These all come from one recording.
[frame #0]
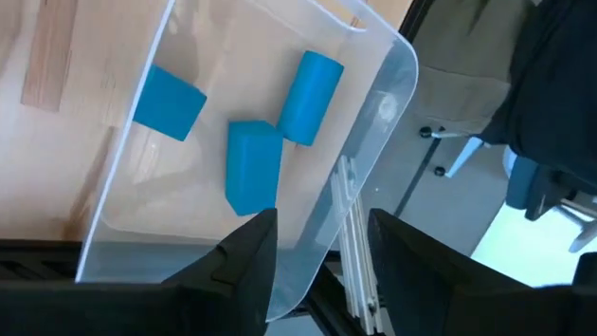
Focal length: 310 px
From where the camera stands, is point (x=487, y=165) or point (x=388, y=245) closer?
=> Point (x=388, y=245).
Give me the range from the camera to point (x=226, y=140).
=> 23.9 centimetres.
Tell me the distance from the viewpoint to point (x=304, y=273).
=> 25.7 centimetres.
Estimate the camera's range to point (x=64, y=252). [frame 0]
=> 20.3 centimetres.
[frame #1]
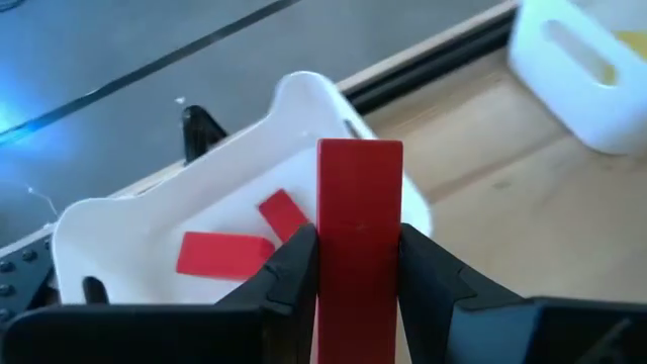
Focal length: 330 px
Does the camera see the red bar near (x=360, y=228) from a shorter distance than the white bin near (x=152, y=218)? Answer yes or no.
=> Yes.
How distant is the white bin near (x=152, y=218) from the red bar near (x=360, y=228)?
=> 21.0 centimetres.
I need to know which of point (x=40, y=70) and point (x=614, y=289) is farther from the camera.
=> Point (x=40, y=70).
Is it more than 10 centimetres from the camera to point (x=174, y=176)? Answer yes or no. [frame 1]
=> Yes.
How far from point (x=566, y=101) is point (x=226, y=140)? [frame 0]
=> 51.7 centimetres.
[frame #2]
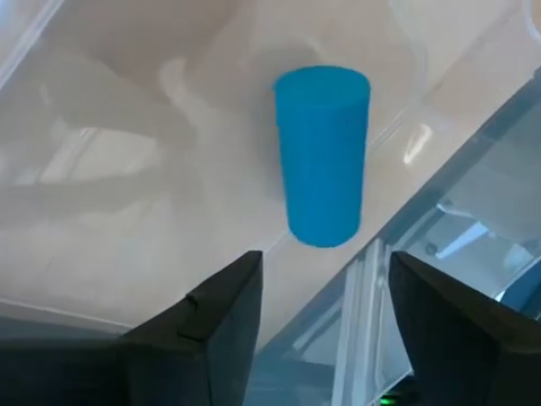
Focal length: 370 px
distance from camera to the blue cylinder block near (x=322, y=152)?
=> 13.1 centimetres.
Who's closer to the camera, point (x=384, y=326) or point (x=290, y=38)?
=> Point (x=290, y=38).
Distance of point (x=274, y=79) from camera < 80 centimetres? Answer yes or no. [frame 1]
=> No.
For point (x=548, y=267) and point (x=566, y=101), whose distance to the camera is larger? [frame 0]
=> Point (x=548, y=267).
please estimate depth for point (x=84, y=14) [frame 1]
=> 189.9 centimetres.
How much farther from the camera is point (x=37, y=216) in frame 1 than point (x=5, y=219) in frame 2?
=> 125.0 centimetres.
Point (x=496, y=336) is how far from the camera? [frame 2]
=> 5.8 centimetres.
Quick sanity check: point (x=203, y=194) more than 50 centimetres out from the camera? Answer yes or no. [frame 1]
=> No.
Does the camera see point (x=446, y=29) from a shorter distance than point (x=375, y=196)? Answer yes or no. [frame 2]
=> Yes.
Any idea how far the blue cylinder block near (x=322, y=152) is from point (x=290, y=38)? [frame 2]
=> 4.3 centimetres.
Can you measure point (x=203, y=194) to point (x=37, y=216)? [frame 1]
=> 160.1 centimetres.
